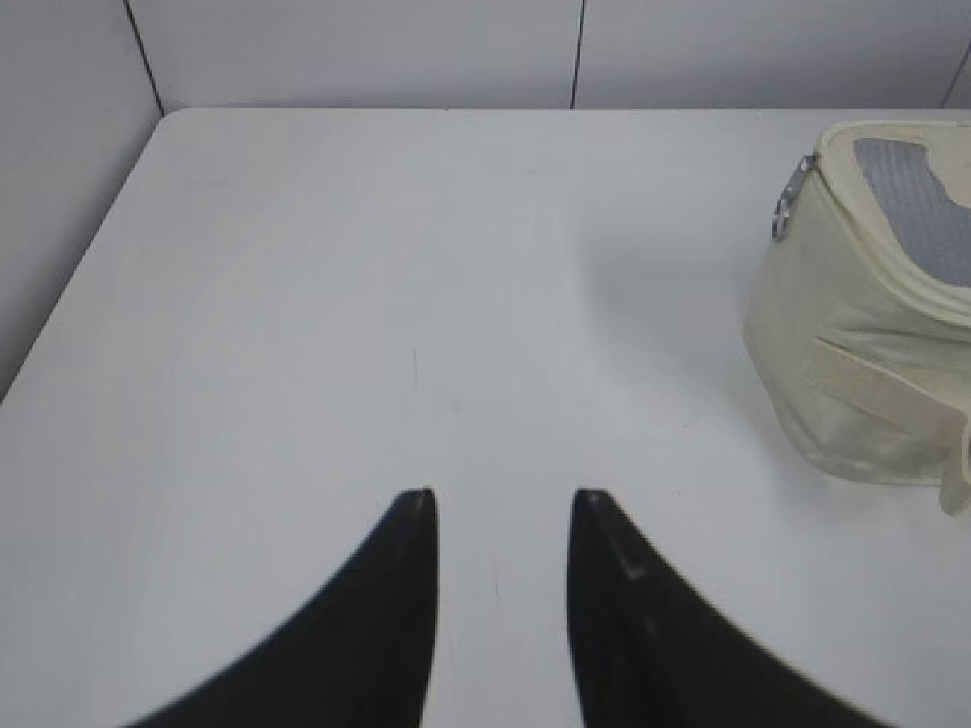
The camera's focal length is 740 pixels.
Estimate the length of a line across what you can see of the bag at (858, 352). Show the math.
Physical span ≈ 19.9 cm
Edges: (858, 123), (858, 480)
Span in the image = 480 − 123 = 357 px
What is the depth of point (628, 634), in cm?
7.8
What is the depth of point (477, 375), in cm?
47.1
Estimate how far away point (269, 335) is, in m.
0.49
